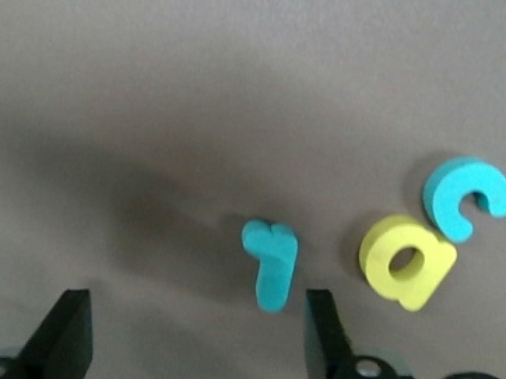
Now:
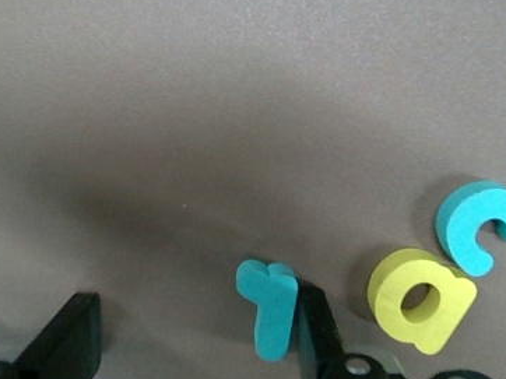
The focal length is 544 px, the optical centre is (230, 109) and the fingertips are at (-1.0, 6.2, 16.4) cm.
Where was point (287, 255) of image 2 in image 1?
[288, 216]
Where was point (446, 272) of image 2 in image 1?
[430, 237]
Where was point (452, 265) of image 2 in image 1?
[436, 230]
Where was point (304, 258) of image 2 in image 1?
[304, 219]
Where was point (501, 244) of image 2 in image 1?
[480, 213]
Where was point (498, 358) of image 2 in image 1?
[473, 317]
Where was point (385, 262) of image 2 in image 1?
[376, 226]
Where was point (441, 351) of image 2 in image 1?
[422, 308]
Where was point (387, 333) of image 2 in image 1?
[375, 290]
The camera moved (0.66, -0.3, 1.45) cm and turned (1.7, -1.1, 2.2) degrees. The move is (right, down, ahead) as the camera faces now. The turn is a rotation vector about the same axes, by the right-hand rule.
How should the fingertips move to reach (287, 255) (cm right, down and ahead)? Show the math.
Match in image 1: (288, 216)
Lens distortion: small
Without the rotation = (288, 216) rotated by (-1.7, 1.1, -2.2) degrees = (303, 231)
Parallax in y = 231 - 255 = -24 px
Pixels from centre = 231 - 109 = 122 px
Depth = (focal length * move down - pixels from centre * move ahead) / parallax = (544 * (-0.3) - 122 * 1.45) / (-24) = (-163.2 - 176.9) / (-24) = -340.1 / (-24) = 14.2 cm
Right of the camera = (x - centre x) * depth / focal length = (287 - 230) * 14.2 / 544 = 1.5 cm
Down from the camera = (y - centre y) * depth / focal length = (255 - 109) * 14.2 / 544 = 3.8 cm
From the fingertips = (right, down, depth) - fingertips = (1.5, 3.8, 14.2) - (-1.0, 6.2, 16.4) = (2.5, -2.4, -2.2) cm
Would the fingertips close on that exact spot? no
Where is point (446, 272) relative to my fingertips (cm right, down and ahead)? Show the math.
Match in image 1: (430, 237)
Lens distortion: small
Without the rotation = (430, 237) rotated by (-1.7, 1.1, -2.2) degrees = (449, 247)
Parallax in y = 247 - 272 = -25 px
Pixels from centre = 247 - 109 = 138 px
Depth = (focal length * move down - pixels from centre * move ahead) / parallax = (544 * (-0.3) - 138 * 1.45) / (-25) = (-163.2 - 200.1) / (-25) = -363.3 / (-25) = 14.5 cm
Right of the camera = (x - centre x) * depth / focal length = (446 - 230) * 14.5 / 544 = 5.8 cm
Down from the camera = (y - centre y) * depth / focal length = (272 - 109) * 14.5 / 544 = 4.3 cm
From the fingertips = (right, down, depth) - fingertips = (5.8, 4.3, 14.5) - (-1.0, 6.2, 16.4) = (6.8, -1.9, -1.9) cm
Would the fingertips close on that exact spot? no
